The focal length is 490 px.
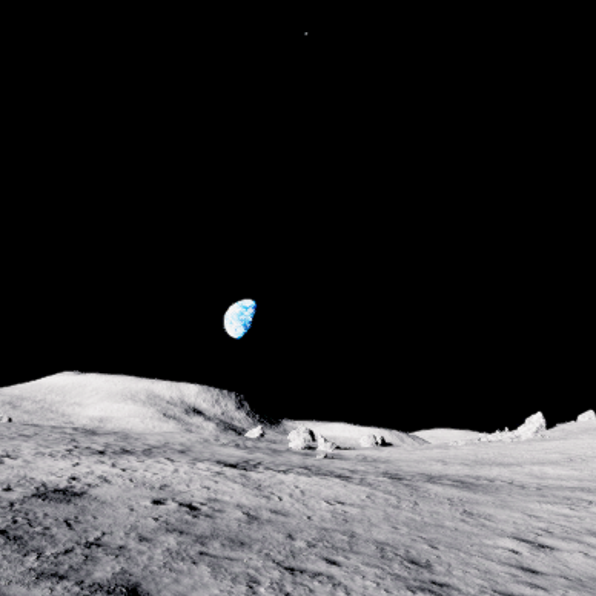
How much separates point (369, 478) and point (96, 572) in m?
20.9

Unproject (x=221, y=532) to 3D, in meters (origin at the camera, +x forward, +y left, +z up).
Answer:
(11.77, 1.86, -5.89)

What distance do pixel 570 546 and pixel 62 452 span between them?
28.6 meters

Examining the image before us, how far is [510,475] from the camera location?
105ft

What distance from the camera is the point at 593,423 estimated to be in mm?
55098

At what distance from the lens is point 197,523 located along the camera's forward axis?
1266 centimetres

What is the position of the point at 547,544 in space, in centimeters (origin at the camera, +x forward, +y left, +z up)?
(1210, -698, -696)

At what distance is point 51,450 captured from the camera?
1228 inches

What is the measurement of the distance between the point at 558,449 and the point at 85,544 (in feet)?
152

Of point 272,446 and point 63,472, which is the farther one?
point 272,446

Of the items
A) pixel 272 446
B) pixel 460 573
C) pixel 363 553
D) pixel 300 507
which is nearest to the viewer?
pixel 460 573

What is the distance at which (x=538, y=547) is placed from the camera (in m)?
11.8

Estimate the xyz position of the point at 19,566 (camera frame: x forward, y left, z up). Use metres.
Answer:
(8.21, 4.55, -4.50)

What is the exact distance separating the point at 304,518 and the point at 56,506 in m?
6.79

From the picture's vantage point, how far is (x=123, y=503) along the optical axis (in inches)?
583

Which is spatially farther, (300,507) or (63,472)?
(63,472)

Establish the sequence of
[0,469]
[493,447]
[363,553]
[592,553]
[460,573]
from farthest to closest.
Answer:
1. [493,447]
2. [0,469]
3. [592,553]
4. [363,553]
5. [460,573]

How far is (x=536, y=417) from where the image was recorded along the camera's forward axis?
2266 inches

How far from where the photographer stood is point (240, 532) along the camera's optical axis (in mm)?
11874

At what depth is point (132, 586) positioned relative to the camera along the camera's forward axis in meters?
7.52

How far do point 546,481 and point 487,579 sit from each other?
23.8m

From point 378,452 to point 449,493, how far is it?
125ft

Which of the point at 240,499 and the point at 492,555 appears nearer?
the point at 492,555
